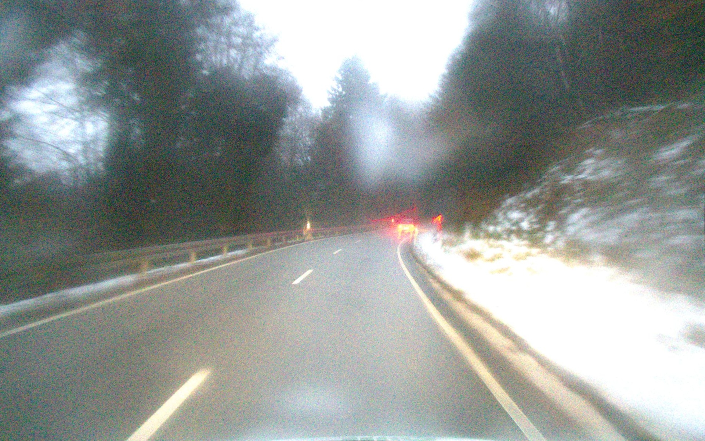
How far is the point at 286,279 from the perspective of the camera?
49.7 feet

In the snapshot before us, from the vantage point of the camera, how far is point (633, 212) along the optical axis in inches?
382

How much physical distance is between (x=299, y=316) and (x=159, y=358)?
3.11 metres

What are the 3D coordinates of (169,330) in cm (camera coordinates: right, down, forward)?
(-248, 143, 781)

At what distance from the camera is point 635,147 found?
9.61 metres

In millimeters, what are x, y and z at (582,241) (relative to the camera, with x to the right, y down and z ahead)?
(4114, 431, 10853)

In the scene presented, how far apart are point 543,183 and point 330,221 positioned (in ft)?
176

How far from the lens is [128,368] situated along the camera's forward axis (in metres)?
6.01

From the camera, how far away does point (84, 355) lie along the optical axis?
21.1 ft

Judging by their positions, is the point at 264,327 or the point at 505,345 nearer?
the point at 505,345

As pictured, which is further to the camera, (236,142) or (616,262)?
(236,142)

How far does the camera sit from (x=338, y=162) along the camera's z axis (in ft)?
218

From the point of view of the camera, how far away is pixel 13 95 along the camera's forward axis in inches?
599

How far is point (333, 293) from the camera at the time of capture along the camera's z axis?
1254cm

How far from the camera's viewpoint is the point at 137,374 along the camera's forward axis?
5.83 m

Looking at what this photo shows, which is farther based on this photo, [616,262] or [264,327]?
[616,262]

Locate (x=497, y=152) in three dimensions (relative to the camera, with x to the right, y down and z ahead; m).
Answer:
(9.21, -4.06, 39.24)

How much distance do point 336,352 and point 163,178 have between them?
959 inches

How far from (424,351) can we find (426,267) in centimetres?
1176

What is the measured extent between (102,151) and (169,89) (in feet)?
17.7

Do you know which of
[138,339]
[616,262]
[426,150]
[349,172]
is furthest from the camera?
[349,172]

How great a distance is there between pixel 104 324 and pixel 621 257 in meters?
7.84

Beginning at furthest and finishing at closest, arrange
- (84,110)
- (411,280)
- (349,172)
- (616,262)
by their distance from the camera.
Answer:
(349,172), (84,110), (411,280), (616,262)
